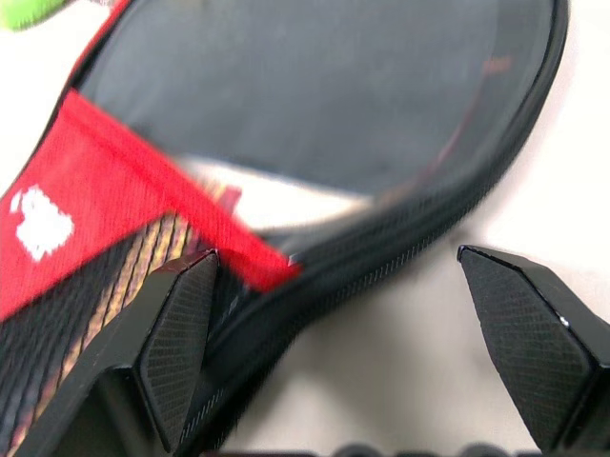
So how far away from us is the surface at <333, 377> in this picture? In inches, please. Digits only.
4.1
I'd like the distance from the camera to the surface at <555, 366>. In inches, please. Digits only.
2.6
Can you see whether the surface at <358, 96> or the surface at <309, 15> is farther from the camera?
surface at <309, 15>
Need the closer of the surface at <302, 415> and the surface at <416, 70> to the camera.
surface at <302, 415>
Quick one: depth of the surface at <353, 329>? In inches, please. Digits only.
4.2
